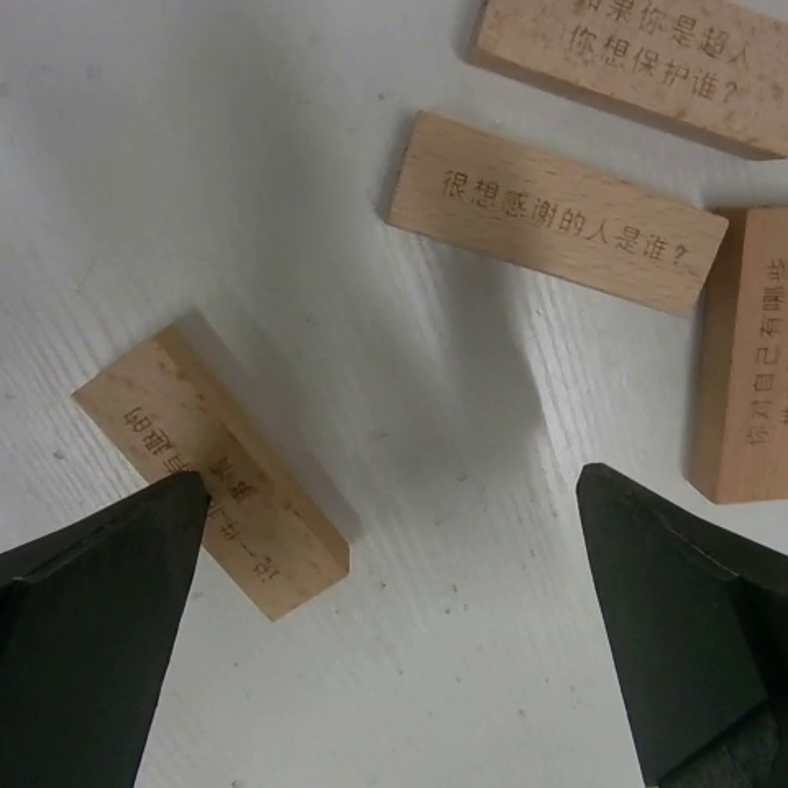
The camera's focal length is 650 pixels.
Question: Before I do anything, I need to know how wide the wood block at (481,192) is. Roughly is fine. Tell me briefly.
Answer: About 24 millimetres across.

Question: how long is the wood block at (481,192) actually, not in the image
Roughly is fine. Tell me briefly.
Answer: I make the wood block at (481,192) about 74 millimetres.

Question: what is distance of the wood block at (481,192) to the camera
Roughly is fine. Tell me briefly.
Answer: The wood block at (481,192) sits about 138 millimetres away.

